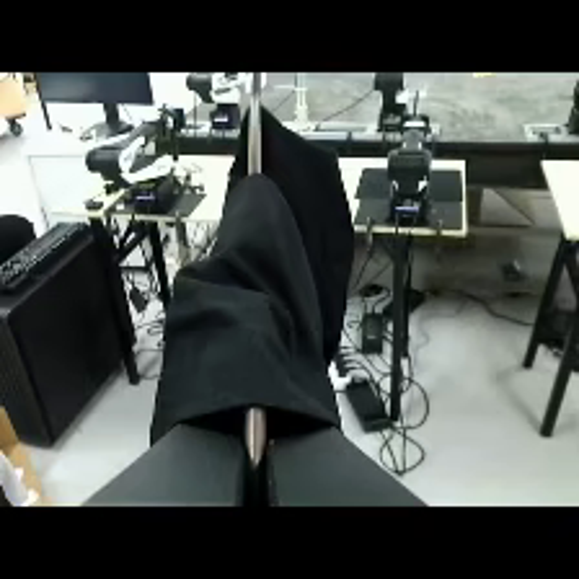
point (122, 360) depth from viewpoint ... 2.66 metres.
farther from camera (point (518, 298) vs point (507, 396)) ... Point (518, 298).
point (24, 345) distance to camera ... 2.00 metres.
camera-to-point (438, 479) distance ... 2.03 metres.
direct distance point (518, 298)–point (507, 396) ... 0.84 metres.
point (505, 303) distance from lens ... 2.99 metres.
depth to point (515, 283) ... 3.10 metres.
